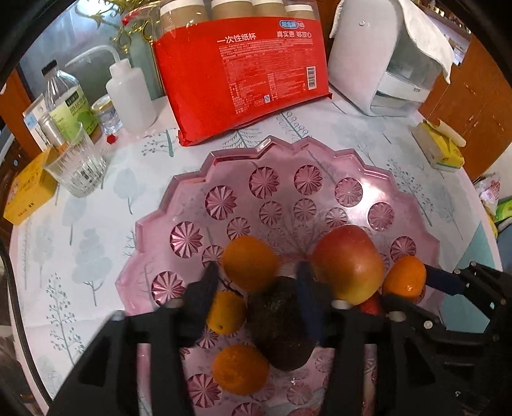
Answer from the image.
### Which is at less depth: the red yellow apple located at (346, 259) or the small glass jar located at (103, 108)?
the red yellow apple

